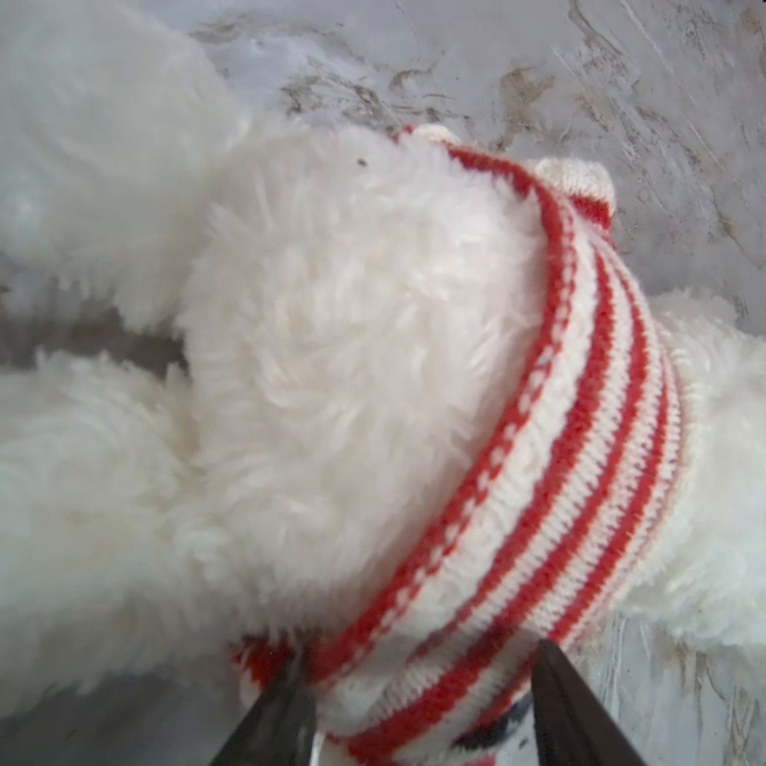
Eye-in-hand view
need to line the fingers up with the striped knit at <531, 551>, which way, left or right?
right
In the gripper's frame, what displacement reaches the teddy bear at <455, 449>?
0.7 centimeters right / 4.6 centimeters up / 1.0 centimeters forward
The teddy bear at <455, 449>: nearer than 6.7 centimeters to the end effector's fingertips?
Yes
